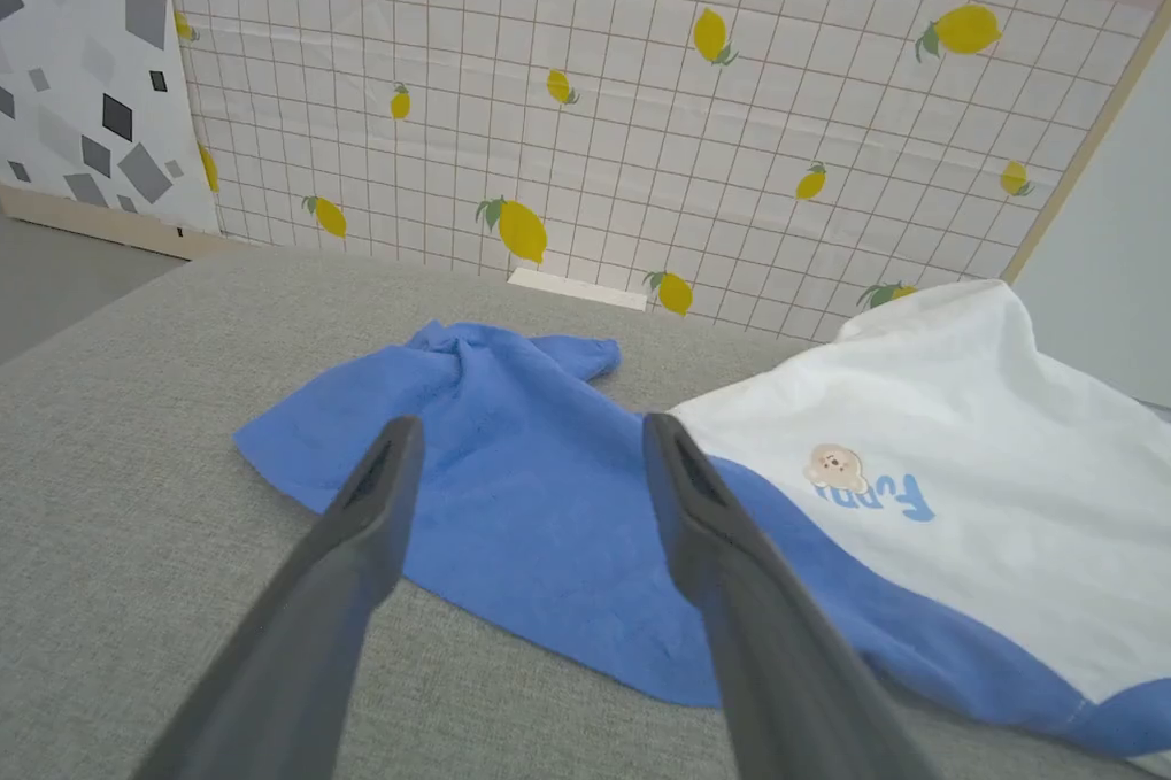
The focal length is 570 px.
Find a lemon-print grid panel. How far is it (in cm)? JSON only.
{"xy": [698, 151], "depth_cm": 77.4}
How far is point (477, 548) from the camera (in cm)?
20.7
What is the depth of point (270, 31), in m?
0.833
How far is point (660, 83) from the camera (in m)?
0.741
